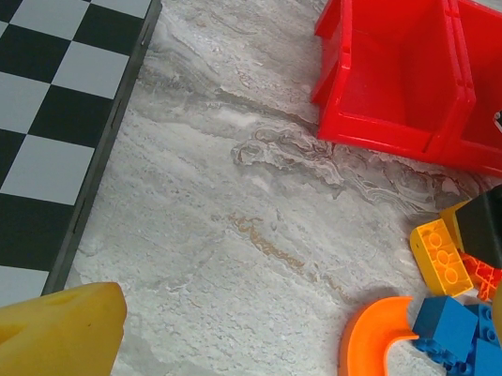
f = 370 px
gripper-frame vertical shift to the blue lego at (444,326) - 16.4 cm down
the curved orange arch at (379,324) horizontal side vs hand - right
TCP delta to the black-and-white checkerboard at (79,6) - 17.5 cm to the left; 6.1 cm up; 23.3 cm forward
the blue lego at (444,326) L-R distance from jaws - 10.7 cm to the right
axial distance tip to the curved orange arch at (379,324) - 13.5 cm
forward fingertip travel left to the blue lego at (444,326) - 13.3 cm
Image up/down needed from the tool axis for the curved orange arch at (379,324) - down
